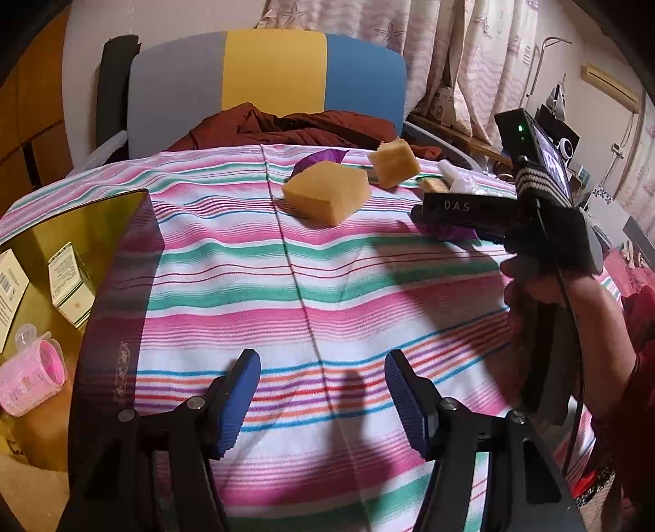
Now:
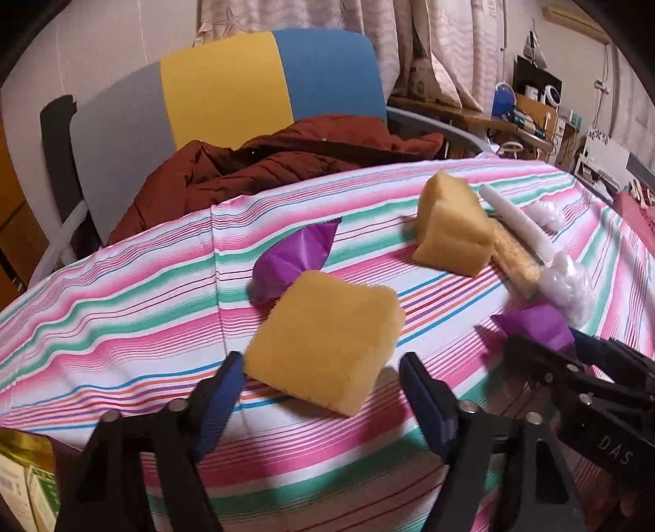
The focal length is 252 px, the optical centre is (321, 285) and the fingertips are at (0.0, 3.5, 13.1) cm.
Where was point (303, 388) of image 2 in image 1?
[313, 192]
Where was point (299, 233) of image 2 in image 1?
[325, 151]
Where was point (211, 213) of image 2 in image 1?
[261, 147]
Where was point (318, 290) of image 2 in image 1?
[332, 165]
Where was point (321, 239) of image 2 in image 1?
[336, 156]
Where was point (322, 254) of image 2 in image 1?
[335, 163]
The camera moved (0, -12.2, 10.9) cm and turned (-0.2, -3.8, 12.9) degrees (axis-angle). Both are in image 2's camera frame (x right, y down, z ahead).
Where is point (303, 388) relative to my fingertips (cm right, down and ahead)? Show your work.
In image 1: (313, 192)
Lens distortion: small
Corrected for the turn = (313, 192) rotated by (0.2, 3.8, -12.9) degrees = (309, 194)
Parallax in y = 194 − 388 = -194 px
Pixels from centre = 194 − 285 = -91 px
Depth = (focal length × move down − pixels from centre × move ahead) ÷ parallax = (252 × (-12.2) − (-91) × 10.9) ÷ (-194) = (-3074.4 − (-991.9)) ÷ (-194) = -2082.5 ÷ (-194) = 10.7 cm
Right of the camera ≈ -0.8 cm
Down from the camera ≈ 4.6 cm
Offset = (right, down, depth) − fingertips = (-0.8, 4.6, 10.7) − (0.0, 3.5, 13.1) = (-0.8, 1.1, -2.4) cm
Would the fingertips close on that exact spot? maybe
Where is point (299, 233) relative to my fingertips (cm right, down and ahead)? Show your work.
In image 1: (325, 151)
Lens distortion: too large to triangulate
Estimated depth ≈ 15.0 cm
Right of the camera = (x − centre x) × depth ÷ focal length = (299 − 321) × 15.0 ÷ 252 = -1.3 cm
Down from the camera = (y − centre y) × depth ÷ focal length = (233 − 285) × 15.0 ÷ 252 = -3.1 cm
Offset = (right, down, depth) − fingertips = (-1.3, -3.1, 15.0) − (0.0, 3.5, 13.1) = (-1.3, -6.6, 1.9) cm
Would the fingertips close on that exact spot? no
